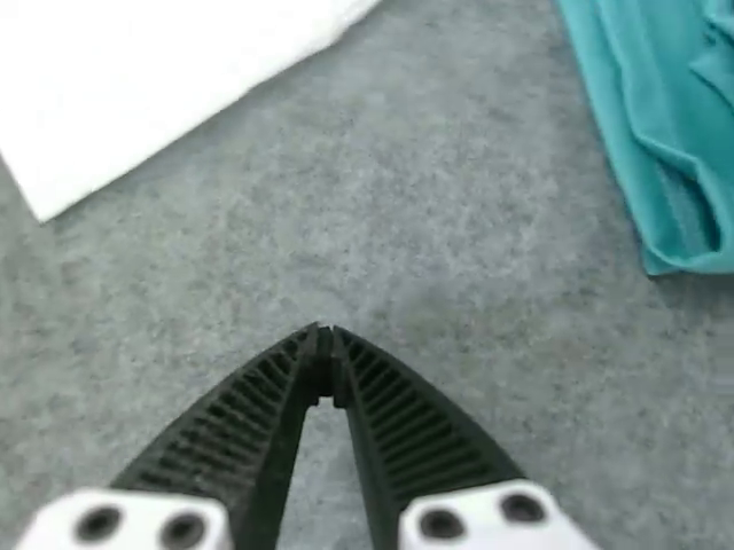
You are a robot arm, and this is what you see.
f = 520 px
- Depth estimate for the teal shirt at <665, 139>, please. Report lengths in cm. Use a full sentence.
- The teal shirt at <665, 139> appears at a camera distance of 14.0 cm.
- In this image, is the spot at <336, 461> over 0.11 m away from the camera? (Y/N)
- Y.
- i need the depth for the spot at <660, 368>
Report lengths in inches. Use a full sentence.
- The distance from the camera to the spot at <660, 368> is 5.6 in.
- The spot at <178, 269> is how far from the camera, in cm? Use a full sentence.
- From where the picture was taken, the spot at <178, 269> is about 14.6 cm away.
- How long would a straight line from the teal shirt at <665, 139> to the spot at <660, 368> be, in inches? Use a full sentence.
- The actual distance between the teal shirt at <665, 139> and the spot at <660, 368> is close to 2.4 in.
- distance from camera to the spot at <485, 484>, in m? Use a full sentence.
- The spot at <485, 484> is at a depth of 0.081 m.
